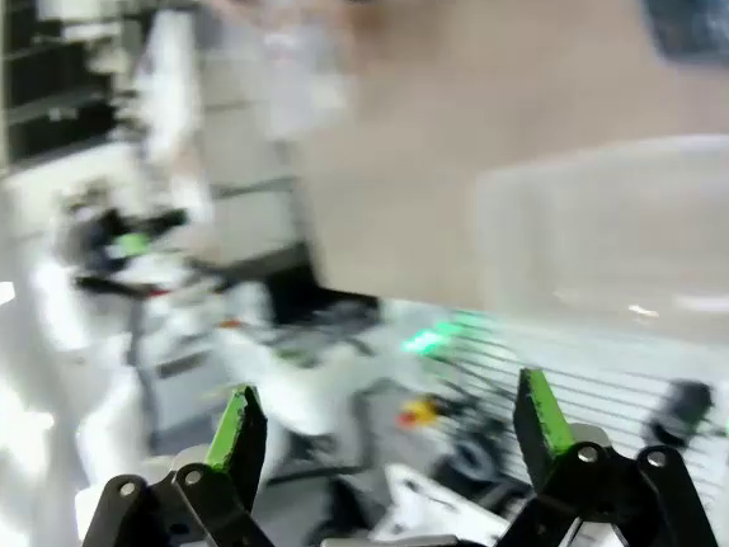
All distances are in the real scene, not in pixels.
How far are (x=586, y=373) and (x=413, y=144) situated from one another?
48.1cm

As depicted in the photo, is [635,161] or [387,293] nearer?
[635,161]

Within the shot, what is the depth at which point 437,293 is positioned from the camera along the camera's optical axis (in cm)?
76.2

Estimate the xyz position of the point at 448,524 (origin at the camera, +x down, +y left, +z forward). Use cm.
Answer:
(63.0, -20.9, 102.5)

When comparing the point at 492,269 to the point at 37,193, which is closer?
the point at 492,269

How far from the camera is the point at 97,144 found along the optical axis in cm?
405.3

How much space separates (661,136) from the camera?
0.375m

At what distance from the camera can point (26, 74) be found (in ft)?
11.292

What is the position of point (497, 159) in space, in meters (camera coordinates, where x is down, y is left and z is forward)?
(-0.148, -0.170, 0.566)

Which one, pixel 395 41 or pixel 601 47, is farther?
pixel 395 41

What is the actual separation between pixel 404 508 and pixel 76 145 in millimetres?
4563

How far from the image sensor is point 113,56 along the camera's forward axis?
12.758 feet

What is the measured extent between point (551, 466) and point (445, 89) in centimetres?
59.4

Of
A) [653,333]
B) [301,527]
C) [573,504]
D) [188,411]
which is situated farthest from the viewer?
[188,411]

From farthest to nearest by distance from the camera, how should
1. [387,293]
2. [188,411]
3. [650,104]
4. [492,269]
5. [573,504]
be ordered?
[188,411], [387,293], [492,269], [650,104], [573,504]

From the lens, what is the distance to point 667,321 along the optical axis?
427 mm

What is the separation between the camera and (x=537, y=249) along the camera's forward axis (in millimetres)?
557

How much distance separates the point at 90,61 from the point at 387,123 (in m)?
4.579

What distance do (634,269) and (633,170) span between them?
11.0 cm

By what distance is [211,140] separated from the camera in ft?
10.191

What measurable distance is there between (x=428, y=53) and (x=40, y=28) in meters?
4.886

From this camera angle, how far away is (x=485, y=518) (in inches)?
35.57

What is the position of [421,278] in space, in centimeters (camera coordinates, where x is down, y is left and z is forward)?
(0.9, -9.6, 78.2)
